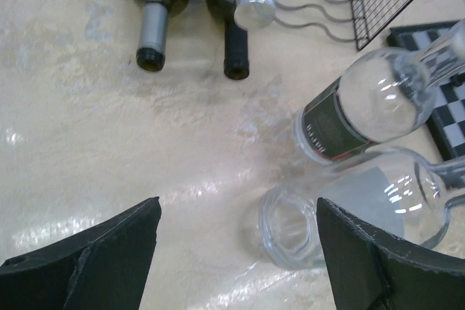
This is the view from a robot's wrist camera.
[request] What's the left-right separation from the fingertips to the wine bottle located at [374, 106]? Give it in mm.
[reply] right: 123
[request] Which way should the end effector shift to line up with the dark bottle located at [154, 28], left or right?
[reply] left
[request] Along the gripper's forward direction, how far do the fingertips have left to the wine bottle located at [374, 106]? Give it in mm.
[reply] 129
